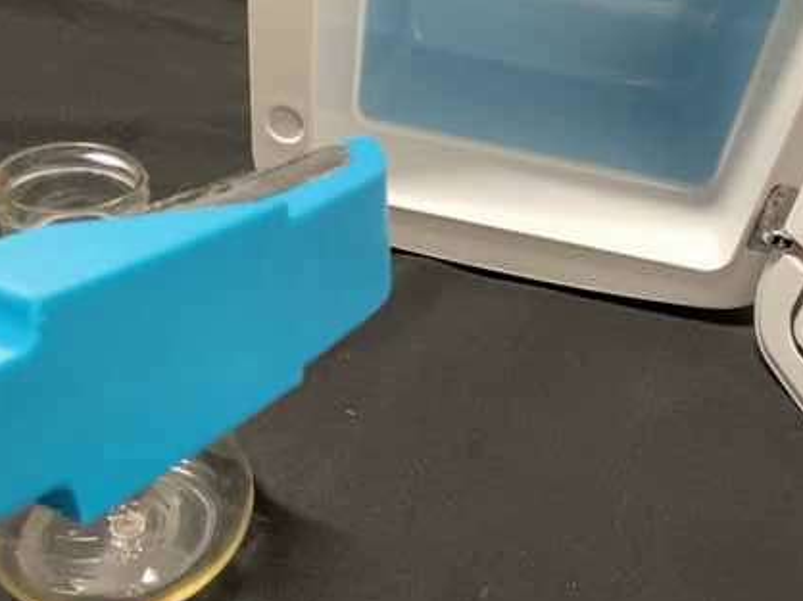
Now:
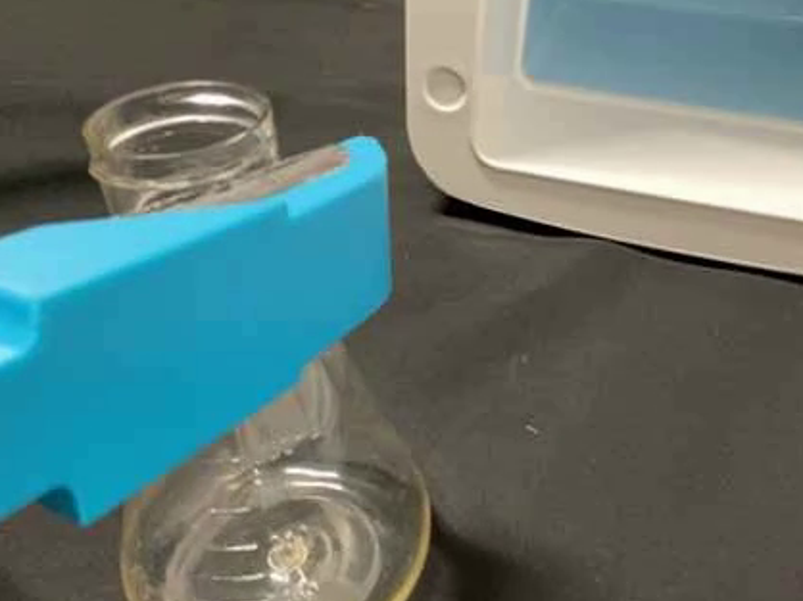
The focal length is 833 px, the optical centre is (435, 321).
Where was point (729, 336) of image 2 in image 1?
[517, 338]
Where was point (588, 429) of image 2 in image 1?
[396, 412]
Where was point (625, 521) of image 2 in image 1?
[419, 483]
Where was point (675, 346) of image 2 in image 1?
[474, 345]
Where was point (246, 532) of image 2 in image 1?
hidden
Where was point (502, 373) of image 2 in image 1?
[328, 368]
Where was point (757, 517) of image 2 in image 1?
[523, 478]
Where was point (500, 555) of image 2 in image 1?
[314, 513]
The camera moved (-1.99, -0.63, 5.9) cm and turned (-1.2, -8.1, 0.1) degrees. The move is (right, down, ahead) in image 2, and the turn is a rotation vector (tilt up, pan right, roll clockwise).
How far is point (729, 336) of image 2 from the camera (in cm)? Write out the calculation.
Match in image 1: (517, 338)
Lens distortion: small
Without the rotation = (517, 338) rotated by (1.2, 8.1, -0.1) degrees = (638, 320)
Shift in x = 638 - 729 = -91 px
Pixels from centre = 638 - 435 = 203 px
Depth = (focal length * move right - pixels from centre * move ahead) / shift = (833 * (-1.99) - 203 * 5.9) / (-91) = (-1657.67 - 1197.7) / (-91) = -2855.37 / (-91) = 31.4 cm
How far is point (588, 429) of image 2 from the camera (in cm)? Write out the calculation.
Match in image 1: (396, 412)
Lens distortion: small
Without the rotation = (396, 412) rotated by (1.2, 8.1, -0.1) degrees = (514, 395)
Shift in x = 514 - 588 = -74 px
Pixels from centre = 514 - 435 = 79 px
Depth = (focal length * move right - pixels from centre * move ahead) / shift = (833 * (-1.99) - 79 * 5.9) / (-74) = (-1657.67 - 466.1) / (-74) = -2123.77 / (-74) = 28.7 cm
